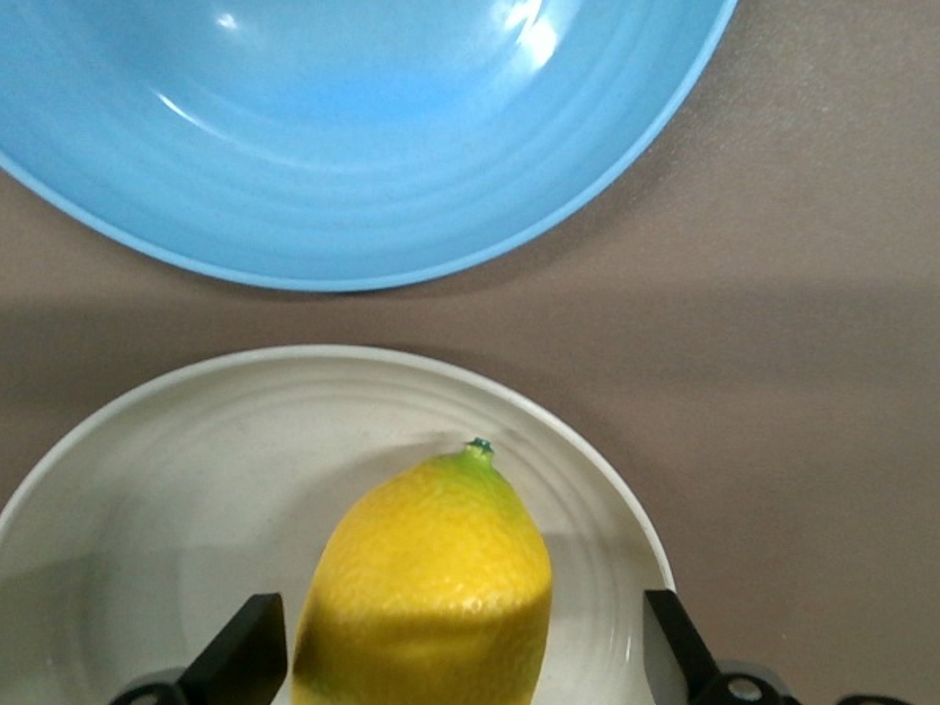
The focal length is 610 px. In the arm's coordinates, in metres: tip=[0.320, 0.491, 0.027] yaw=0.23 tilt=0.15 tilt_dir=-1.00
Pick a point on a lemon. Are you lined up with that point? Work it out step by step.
Lemon: pixel (427, 622)
Where the gripper would land: (466, 600)
Offset right in the picture ≈ -0.007 m
Offset up in the picture ≈ 0.017 m, ignoring height (the point only appears below the landing spot because of the viewpoint)
Picture right, in the arm's axes = (cos(yaw), sin(yaw)) = (cos(0.23), sin(0.23)) = (0.974, 0.228)
Picture up, in the arm's axes = (-sin(yaw), cos(yaw)) = (-0.228, 0.974)
Move = offset right * picture right + offset up * picture up = -0.007 * (0.974, 0.228) + 0.017 * (-0.228, 0.974) = (-0.011, 0.015) m
New position = tip + move = (0.320, 0.491) + (-0.011, 0.015) = (0.309, 0.506) m
Distance to move = sqrt((-0.011)^2 + 0.015^2) = 0.019 m
Lined up (within 0.02 m)? 0.019 < 0.02, so yes
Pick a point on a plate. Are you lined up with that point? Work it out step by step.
Plate: pixel (187, 457)
Where the gripper would land: (466, 600)
Offset right in the picture ≈ -0.075 m
Offset up in the picture ≈ 0.037 m
Picture right, in the arm's axes = (cos(yaw), sin(yaw)) = (cos(0.23), sin(0.23)) = (0.974, 0.228)
Picture up, in the arm's axes = (-sin(yaw), cos(yaw)) = (-0.228, 0.974)
Move = offset right * picture right + offset up * picture up = -0.075 * (0.974, 0.228) + 0.037 * (-0.228, 0.974) = (-0.081, 0.019) m
New position = tip + move = (0.320, 0.491) + (-0.081, 0.019) = (0.239, 0.510) m
Distance to move = sqrt((-0.081)^2 + 0.019^2) = 0.083 m
Lined up (within 0.02 m)? 0.083 >= 0.02, so no
